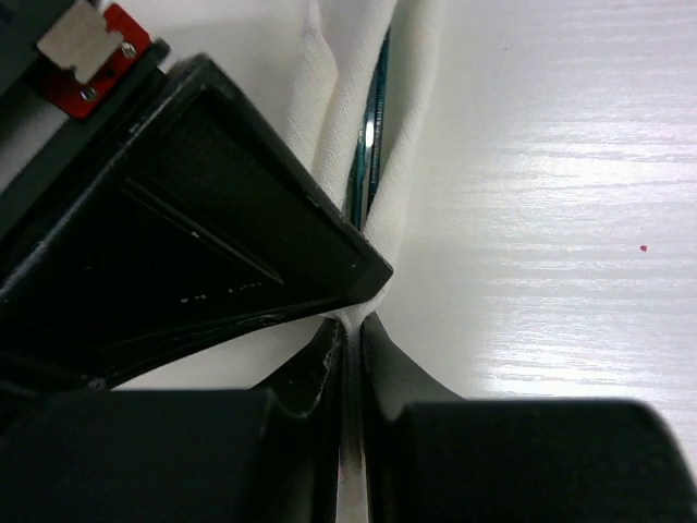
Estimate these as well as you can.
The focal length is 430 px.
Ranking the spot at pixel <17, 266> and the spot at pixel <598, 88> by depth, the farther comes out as the spot at pixel <598, 88>.
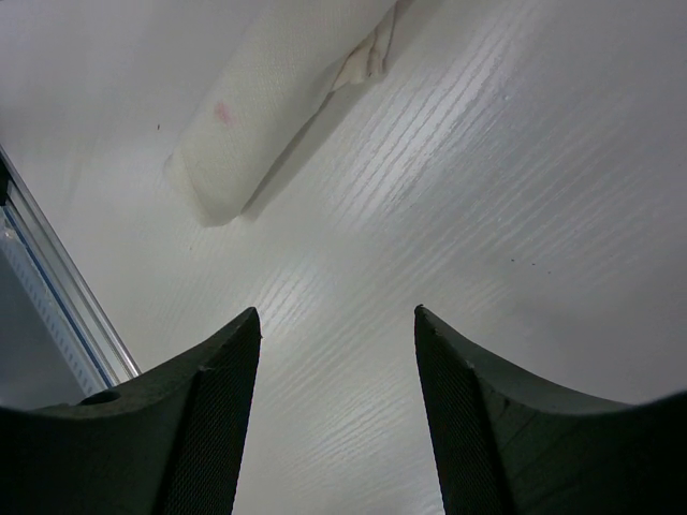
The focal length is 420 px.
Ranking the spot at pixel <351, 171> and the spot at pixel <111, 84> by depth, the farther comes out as the spot at pixel <111, 84>.
